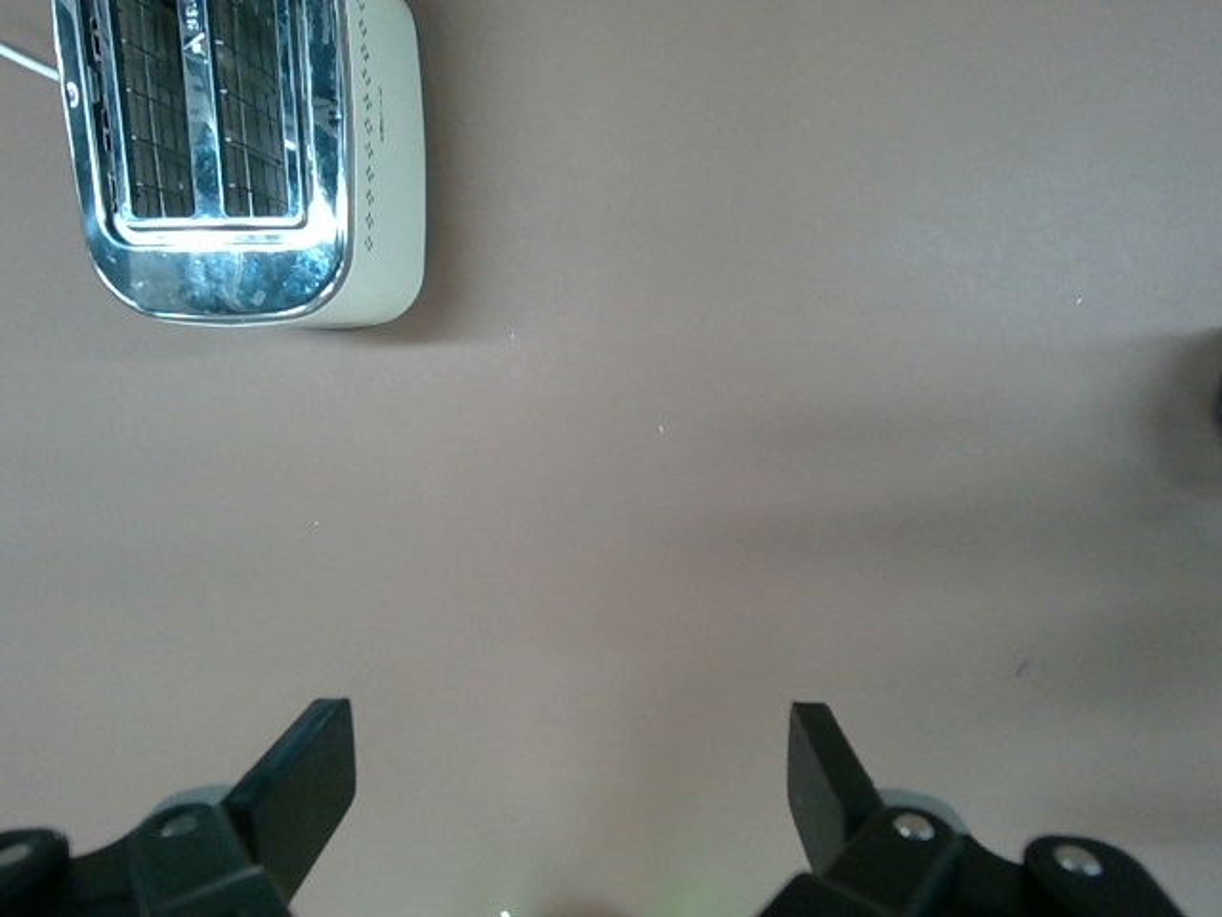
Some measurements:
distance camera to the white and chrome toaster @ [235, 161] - 41.4 cm
